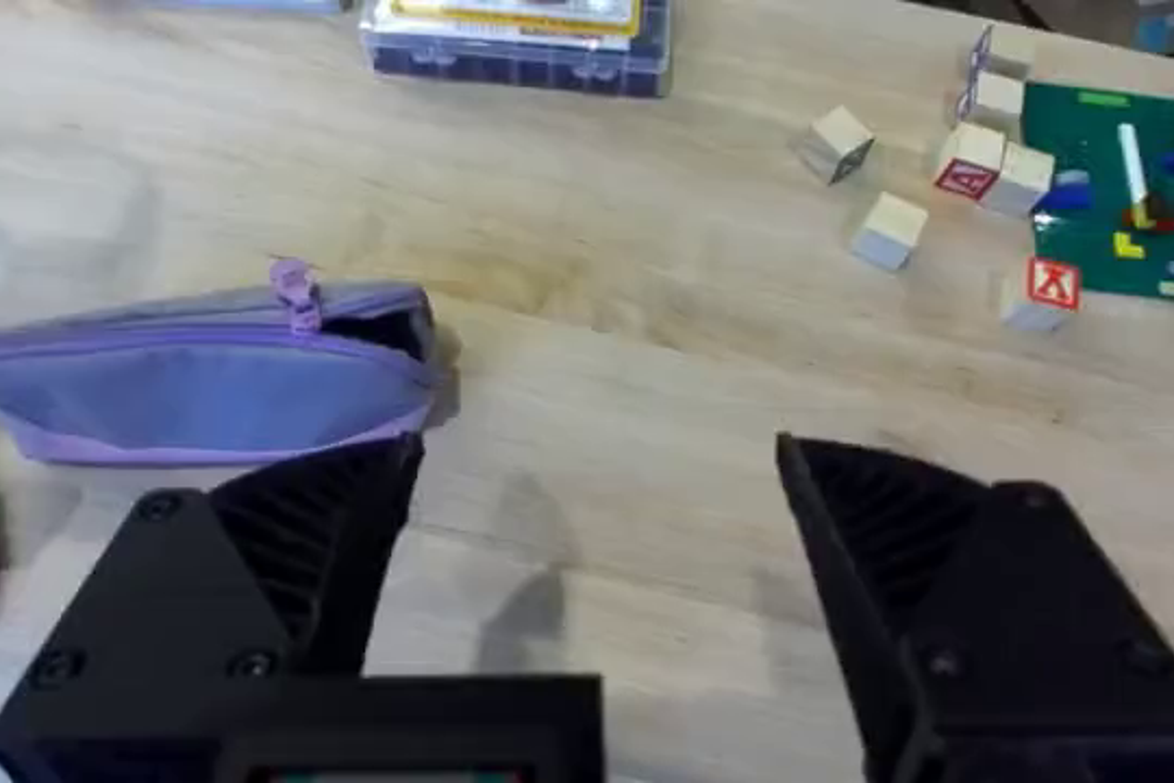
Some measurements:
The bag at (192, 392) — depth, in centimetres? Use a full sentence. The bag at (192, 392) appears at a camera distance of 37.2 cm.
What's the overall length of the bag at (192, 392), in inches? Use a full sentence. The real-world length of the bag at (192, 392) comes to approximately 8.8 in.
